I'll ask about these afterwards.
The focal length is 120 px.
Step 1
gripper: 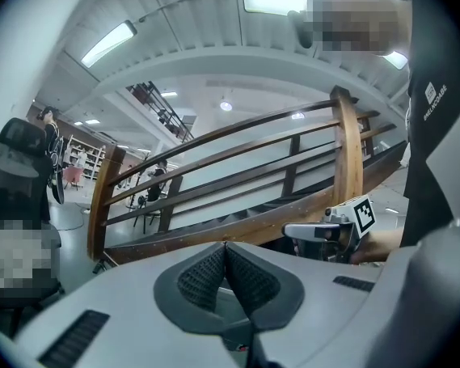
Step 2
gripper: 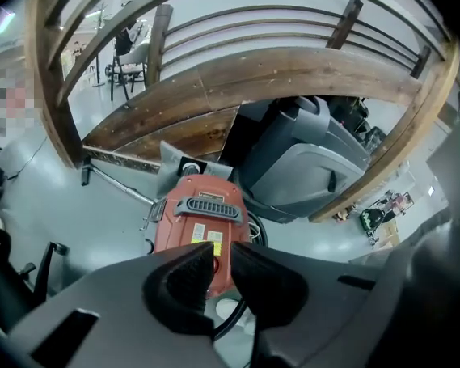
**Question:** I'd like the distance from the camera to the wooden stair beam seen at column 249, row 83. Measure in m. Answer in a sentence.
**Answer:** The wooden stair beam seen at column 249, row 83 lies at roughly 0.38 m from the camera.

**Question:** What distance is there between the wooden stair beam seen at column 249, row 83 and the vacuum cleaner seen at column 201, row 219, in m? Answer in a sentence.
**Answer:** A string stretched from the wooden stair beam seen at column 249, row 83 to the vacuum cleaner seen at column 201, row 219 would measure 0.49 m.

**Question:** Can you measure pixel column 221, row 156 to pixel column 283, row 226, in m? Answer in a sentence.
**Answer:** The real-world distance between pixel column 221, row 156 and pixel column 283, row 226 is approximately 0.68 m.

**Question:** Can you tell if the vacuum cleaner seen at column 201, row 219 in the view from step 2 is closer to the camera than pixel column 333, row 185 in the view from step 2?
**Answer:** yes

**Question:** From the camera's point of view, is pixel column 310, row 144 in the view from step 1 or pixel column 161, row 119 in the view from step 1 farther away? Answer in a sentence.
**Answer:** Seen from the camera, of pixel column 161, row 119 in the view from step 1 and pixel column 310, row 144 in the view from step 1 the further one is pixel column 161, row 119 in the view from step 1.

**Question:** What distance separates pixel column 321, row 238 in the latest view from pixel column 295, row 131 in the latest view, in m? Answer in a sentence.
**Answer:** distance from pixel column 321, row 238 in the latest view to pixel column 295, row 131 in the latest view is roughly 1.03 m

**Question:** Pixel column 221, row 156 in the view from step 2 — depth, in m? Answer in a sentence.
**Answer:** From where the picture was taken, pixel column 221, row 156 in the view from step 2 is about 0.68 m away.

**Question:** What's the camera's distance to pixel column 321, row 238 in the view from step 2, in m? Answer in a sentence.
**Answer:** Looking through the camera, pixel column 321, row 238 in the view from step 2 is about 0.91 m away.

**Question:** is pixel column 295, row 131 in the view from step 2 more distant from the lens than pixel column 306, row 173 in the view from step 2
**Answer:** no

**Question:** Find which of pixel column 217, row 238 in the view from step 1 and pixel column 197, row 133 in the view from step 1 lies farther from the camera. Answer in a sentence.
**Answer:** Of pixel column 217, row 238 in the view from step 1 and pixel column 197, row 133 in the view from step 1, the more remote from the camera is pixel column 197, row 133 in the view from step 1.

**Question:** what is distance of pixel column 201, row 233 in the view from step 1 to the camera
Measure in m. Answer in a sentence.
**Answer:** In camera coordinates, pixel column 201, row 233 in the view from step 1 has a depth of 0.86 m.

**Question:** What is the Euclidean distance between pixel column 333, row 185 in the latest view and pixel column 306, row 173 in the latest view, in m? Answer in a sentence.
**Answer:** The distance of pixel column 333, row 185 in the latest view from pixel column 306, row 173 in the latest view is about 0.17 m.

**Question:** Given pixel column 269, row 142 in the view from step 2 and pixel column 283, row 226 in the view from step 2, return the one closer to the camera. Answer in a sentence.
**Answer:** Of pixel column 283, row 226 in the view from step 2 and pixel column 269, row 142 in the view from step 2, the one nearer the lens is pixel column 269, row 142 in the view from step 2.

